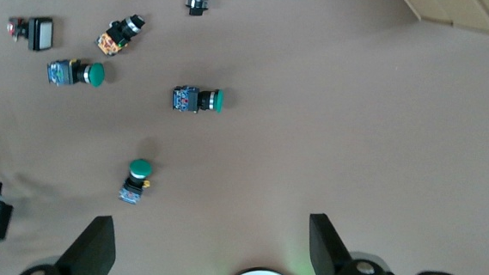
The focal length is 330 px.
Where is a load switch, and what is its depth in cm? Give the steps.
Pixel: (41, 33)
Edge pixels: (10, 34), (52, 34)
Size in the image = 52 - 10 = 42 px
True size: about 6.3 cm
Distance = focal length * true size / size in the image = 330 * 6.3 / 42 = 49.5 cm
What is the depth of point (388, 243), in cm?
66.1
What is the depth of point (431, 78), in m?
0.547
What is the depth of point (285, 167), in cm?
60.4
